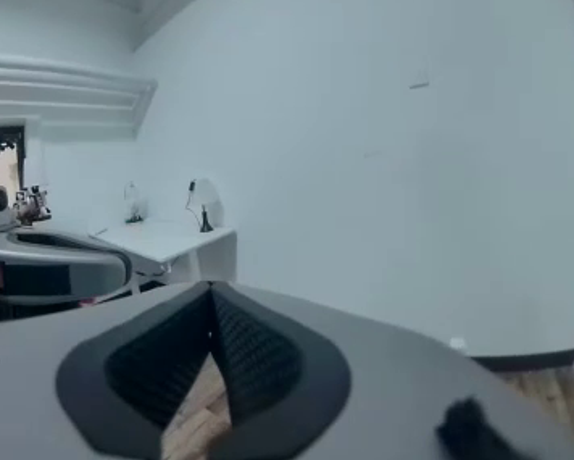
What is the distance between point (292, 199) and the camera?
1487mm

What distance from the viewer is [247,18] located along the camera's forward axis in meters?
1.226

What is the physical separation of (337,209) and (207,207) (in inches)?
37.76

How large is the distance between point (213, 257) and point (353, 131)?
1.386 metres

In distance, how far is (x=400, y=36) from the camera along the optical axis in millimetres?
955

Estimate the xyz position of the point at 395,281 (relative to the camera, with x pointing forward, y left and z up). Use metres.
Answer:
(1.340, -0.572, -0.280)

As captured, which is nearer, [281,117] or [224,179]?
[281,117]

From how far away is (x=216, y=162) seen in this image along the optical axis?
1.677m

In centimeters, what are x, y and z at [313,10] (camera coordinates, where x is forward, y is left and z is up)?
(106.0, -24.2, 119.5)

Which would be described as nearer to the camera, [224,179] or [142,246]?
[142,246]

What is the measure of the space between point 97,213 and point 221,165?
139.7 centimetres

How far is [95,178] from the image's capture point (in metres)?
1.806

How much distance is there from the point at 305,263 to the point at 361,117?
0.891 metres

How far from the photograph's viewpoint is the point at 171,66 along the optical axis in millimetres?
1627

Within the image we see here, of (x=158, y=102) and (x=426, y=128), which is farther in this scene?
(x=158, y=102)

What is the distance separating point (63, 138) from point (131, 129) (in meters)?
0.740

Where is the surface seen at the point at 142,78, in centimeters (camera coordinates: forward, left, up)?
(162.6, 125.3, 134.6)

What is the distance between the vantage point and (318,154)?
1.333 metres

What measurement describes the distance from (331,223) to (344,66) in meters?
0.842

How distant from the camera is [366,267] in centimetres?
139.0

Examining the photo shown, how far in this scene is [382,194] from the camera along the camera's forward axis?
124.5 centimetres
